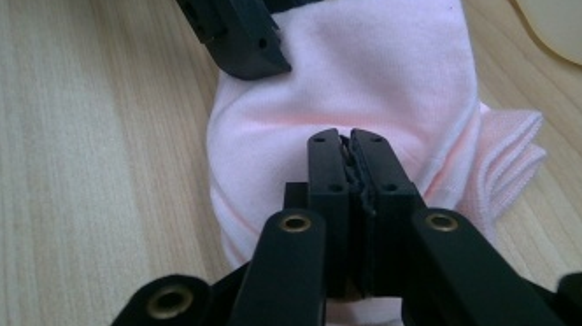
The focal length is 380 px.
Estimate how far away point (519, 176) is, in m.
0.111
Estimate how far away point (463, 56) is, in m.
0.095
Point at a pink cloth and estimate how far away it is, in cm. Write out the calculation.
Position in the image: (377, 51)
Edges: (209, 132), (479, 102)
Apparent size = sqrt((479 - 209)^2 + (132 - 102)^2) = 272 px
True size ≈ 6.9 cm
Distance = focal length * true size / apparent size = 380 * 6.9 / 272 = 9.6 cm
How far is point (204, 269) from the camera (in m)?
0.103
